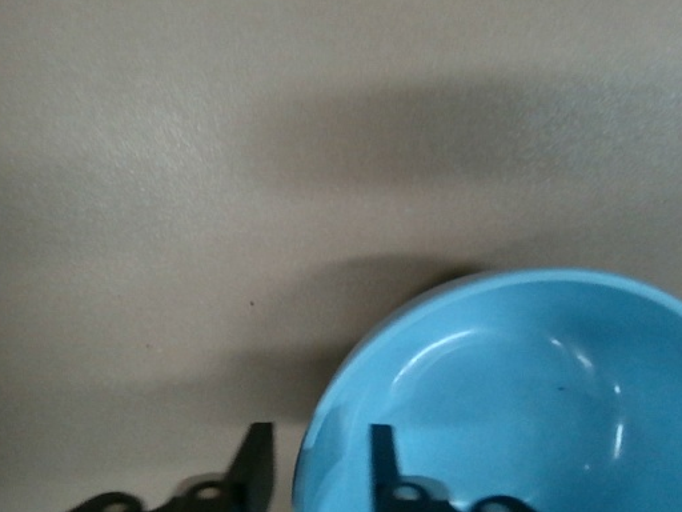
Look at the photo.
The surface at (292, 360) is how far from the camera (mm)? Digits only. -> 182
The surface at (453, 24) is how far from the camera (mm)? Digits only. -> 162
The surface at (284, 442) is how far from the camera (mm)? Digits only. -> 188
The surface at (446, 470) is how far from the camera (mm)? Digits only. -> 180
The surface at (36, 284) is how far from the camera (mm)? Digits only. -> 175
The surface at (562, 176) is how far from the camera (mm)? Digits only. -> 171
